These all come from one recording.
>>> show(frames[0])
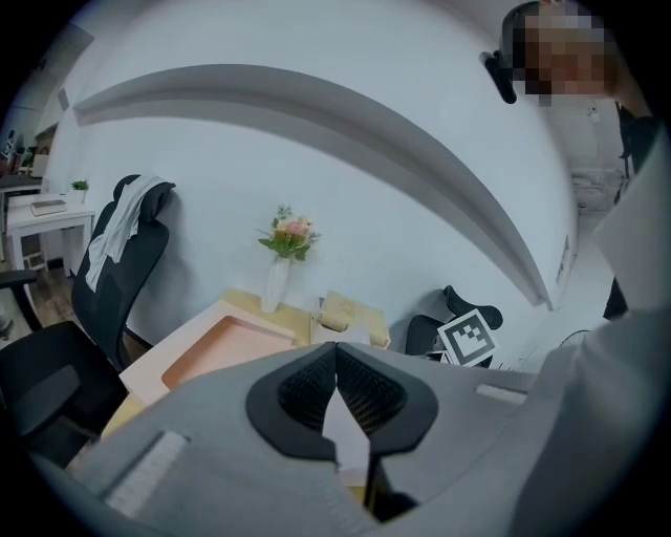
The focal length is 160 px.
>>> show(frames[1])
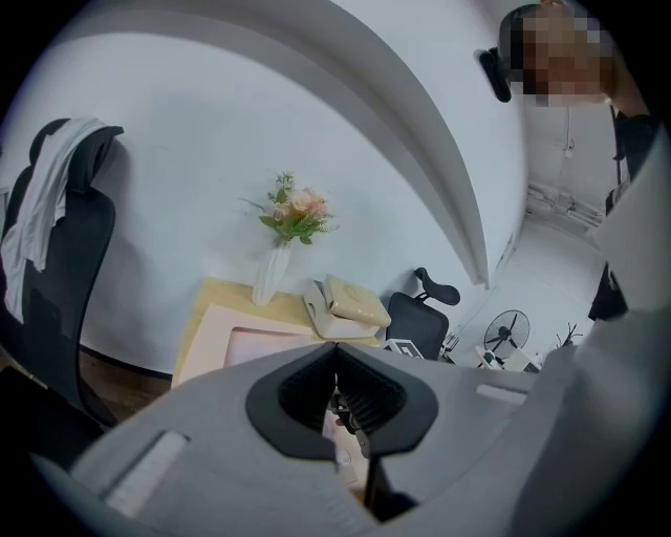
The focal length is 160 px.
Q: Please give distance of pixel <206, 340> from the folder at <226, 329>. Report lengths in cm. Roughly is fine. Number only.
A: 5
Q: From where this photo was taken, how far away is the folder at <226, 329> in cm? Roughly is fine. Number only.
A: 25
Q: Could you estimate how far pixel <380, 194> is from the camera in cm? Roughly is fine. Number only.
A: 55
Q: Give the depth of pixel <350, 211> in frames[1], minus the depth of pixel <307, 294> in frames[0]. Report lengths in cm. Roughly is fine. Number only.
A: -11
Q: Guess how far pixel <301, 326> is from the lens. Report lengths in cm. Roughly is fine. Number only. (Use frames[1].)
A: 37
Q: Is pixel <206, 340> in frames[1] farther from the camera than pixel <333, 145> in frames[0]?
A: No
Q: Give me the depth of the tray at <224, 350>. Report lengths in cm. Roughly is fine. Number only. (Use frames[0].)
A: 32
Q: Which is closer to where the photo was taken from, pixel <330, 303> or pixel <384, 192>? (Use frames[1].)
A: pixel <330, 303>
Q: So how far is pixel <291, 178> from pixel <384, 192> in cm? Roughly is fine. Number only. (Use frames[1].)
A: 34
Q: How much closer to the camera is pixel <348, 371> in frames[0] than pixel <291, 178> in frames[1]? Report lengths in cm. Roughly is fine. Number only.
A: 31
